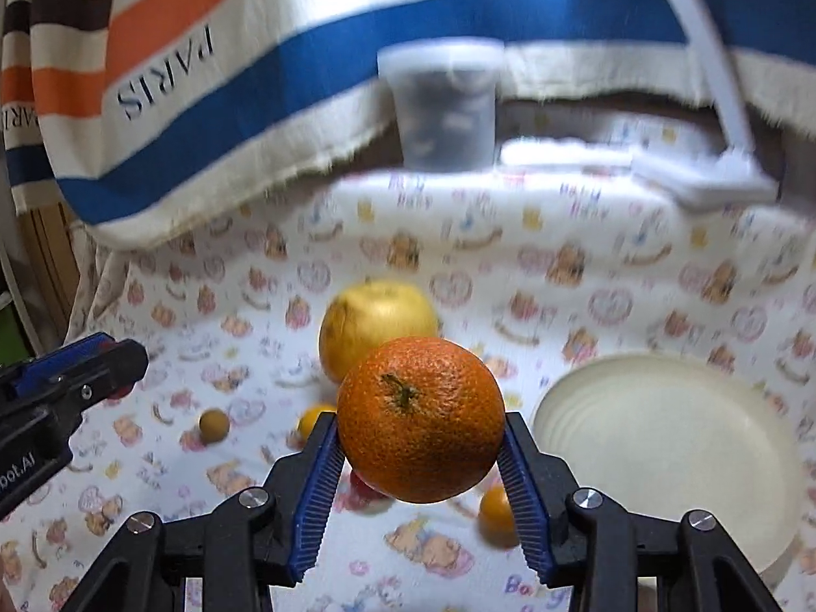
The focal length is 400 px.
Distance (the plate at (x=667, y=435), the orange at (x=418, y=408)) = 22.0 centimetres.
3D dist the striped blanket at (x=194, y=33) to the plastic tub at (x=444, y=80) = 23.3 centimetres.
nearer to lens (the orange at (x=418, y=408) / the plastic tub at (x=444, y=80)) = The orange.
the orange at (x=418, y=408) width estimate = 4.5 centimetres.
